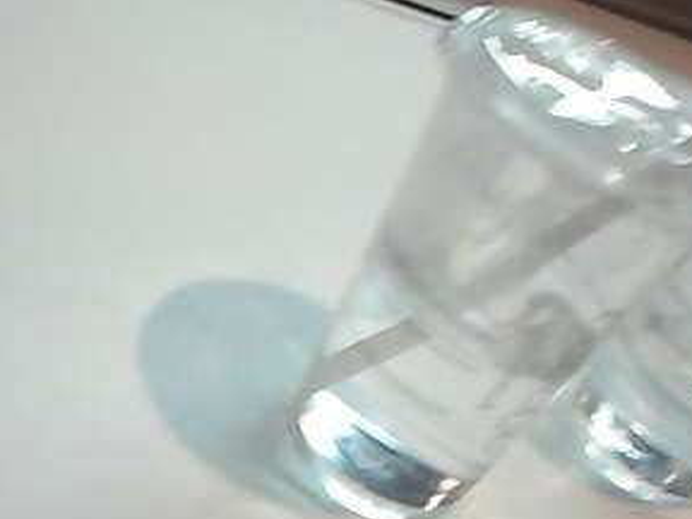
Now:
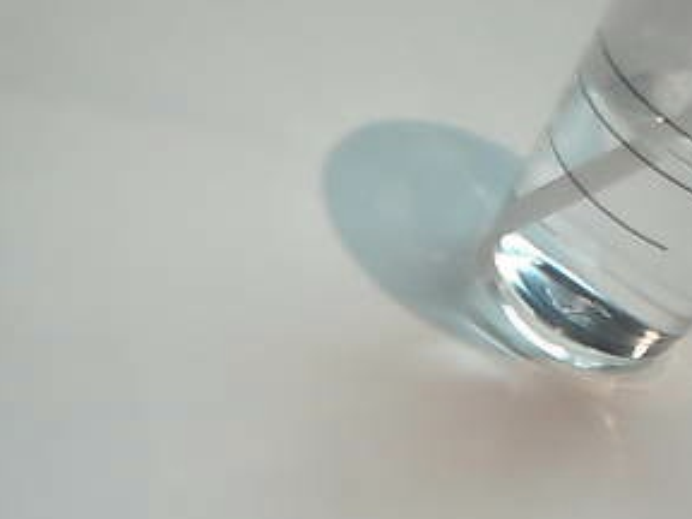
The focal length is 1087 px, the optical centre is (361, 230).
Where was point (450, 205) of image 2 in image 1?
[264, 365]
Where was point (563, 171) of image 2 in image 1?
[357, 340]
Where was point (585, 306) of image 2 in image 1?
[384, 460]
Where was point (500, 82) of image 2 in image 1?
[318, 238]
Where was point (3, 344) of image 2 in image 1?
out of view
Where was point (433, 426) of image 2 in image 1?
out of view
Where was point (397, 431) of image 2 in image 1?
out of view
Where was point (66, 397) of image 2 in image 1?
out of view
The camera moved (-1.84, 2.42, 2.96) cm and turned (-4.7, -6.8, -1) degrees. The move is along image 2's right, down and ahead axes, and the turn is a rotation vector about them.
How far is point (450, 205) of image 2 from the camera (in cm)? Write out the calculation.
Same point in image 1: (264, 365)
Lens distortion: small
Corrected for the turn = (264, 365) rotated by (4.7, 6.8, 1) degrees = (392, 274)
Shift in y = 274 - 205 = 69 px
Pixels from centre = 274 - 230 = 44 px
Depth = (focal length * move down - pixels from centre * move ahead) / shift = (1087 * 2.42 - 44 * 2.96) / 69 = (2630.54 - 130.24) / 69 = 2500.3 / 69 = 36.2 cm
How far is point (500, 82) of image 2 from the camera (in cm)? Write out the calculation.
Same point in image 1: (318, 238)
Lens distortion: small
Corrected for the turn = (318, 238) rotated by (4.7, 6.8, 1) degrees = (448, 149)
Shift in y = 149 - 82 = 67 px
Pixels from centre = 149 - 230 = -81 px
Depth = (focal length * move down - pixels from centre * move ahead) / shift = (1087 * 2.42 - (-81) * 2.96) / 67 = (2630.54 - (-239.76)) / 67 = 2870.3 / 67 = 42.8 cm
